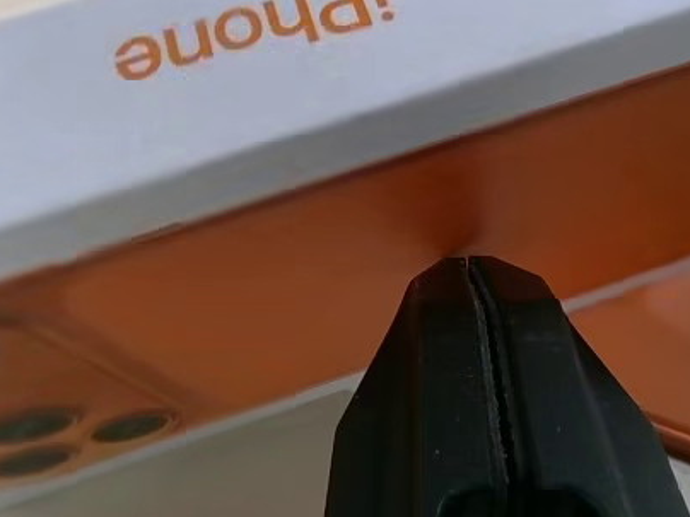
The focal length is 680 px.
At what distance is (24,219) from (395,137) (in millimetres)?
39

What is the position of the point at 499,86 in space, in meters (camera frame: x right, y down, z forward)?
(0.017, -0.019, 0.072)

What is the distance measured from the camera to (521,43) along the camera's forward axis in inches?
2.79

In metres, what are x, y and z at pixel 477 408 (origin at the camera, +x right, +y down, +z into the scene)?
(0.012, 0.014, 0.063)

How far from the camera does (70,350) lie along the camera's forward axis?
9.6 cm

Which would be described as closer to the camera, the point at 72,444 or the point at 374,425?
the point at 374,425

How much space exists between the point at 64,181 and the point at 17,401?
51mm

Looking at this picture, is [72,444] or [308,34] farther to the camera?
[72,444]

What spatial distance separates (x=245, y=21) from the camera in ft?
0.240

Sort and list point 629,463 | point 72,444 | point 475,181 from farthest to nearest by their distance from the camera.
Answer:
1. point 72,444
2. point 475,181
3. point 629,463

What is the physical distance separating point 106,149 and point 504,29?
4.4cm

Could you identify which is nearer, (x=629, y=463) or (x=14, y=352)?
(x=629, y=463)

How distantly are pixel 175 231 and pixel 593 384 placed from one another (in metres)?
0.048

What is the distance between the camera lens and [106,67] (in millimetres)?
73

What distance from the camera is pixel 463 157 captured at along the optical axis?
3.23 inches

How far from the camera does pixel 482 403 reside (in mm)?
63

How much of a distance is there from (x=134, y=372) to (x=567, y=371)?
7.0cm

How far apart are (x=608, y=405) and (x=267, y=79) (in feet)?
0.159

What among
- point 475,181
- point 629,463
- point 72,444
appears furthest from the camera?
point 72,444

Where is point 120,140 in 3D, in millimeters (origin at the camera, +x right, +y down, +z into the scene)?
(-23, -12, 70)

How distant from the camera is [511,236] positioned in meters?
0.104

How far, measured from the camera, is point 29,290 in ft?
0.261

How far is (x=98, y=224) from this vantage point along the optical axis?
0.073 m
